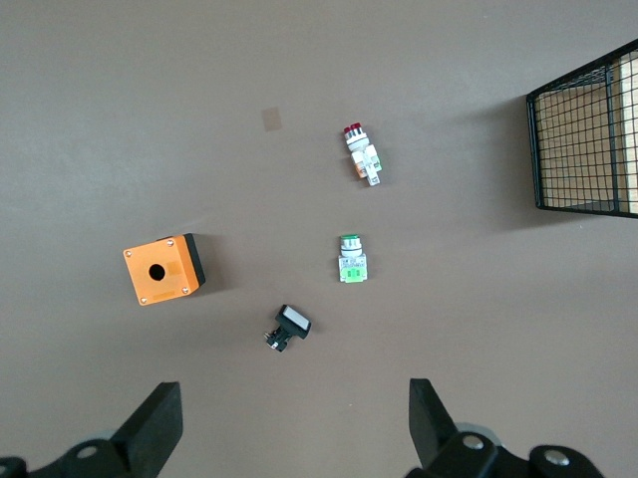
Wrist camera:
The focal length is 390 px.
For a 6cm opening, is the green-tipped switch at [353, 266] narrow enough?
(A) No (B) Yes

B

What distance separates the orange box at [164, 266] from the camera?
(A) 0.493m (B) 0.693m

A

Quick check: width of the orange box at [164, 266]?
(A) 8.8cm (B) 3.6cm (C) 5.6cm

A

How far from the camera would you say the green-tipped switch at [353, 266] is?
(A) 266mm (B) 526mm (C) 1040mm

B

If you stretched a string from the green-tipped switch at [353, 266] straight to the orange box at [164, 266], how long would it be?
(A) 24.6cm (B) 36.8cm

A

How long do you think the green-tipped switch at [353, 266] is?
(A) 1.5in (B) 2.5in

B

